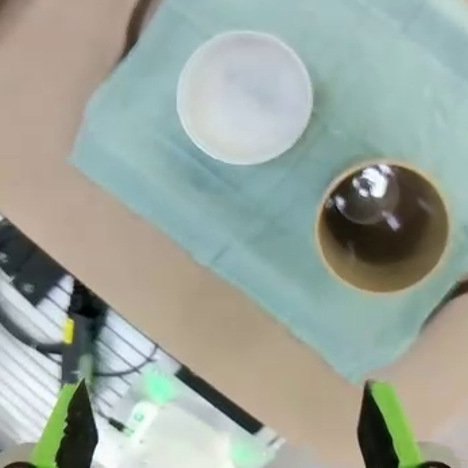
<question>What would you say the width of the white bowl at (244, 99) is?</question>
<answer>11.4 cm</answer>
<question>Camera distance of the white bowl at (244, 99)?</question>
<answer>42.8 cm</answer>
